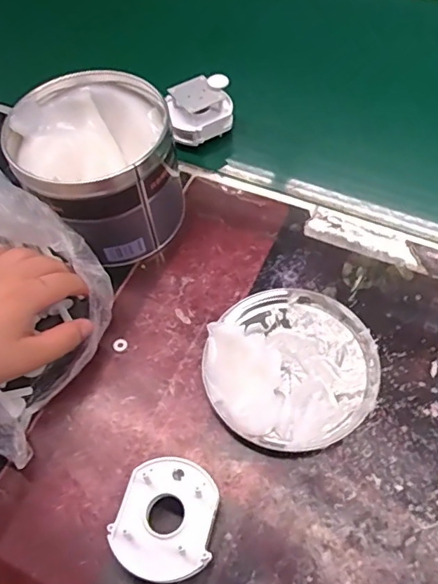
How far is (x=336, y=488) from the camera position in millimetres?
344

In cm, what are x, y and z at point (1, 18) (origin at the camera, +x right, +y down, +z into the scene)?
(-46.5, -58.3, 113.0)

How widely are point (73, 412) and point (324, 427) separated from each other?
0.19 meters

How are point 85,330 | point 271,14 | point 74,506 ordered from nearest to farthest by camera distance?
point 74,506 < point 85,330 < point 271,14

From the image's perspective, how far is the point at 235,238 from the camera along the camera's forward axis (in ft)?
1.52

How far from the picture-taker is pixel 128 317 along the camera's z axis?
425mm

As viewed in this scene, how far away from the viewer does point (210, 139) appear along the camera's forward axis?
52.7cm

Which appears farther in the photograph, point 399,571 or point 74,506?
point 74,506

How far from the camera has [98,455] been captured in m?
0.36

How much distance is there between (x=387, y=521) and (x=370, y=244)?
9.00 inches

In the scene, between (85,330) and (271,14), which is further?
(271,14)

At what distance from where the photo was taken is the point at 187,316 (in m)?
0.42

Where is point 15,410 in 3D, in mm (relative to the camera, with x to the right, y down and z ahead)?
(-149, 87, 378)

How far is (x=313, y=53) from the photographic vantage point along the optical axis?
2.772ft

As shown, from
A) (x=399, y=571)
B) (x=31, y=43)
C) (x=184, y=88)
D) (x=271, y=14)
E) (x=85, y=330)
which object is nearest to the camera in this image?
(x=399, y=571)

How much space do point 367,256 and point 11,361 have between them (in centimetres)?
29.6

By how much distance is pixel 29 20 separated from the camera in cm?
107.7

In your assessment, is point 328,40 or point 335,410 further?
point 328,40

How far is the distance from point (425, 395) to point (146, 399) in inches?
8.18

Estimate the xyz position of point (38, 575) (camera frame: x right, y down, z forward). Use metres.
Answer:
(-0.115, 0.182, 0.325)

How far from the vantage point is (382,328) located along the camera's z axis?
0.41m

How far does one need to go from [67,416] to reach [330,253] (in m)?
0.26

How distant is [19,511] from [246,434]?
0.533 feet
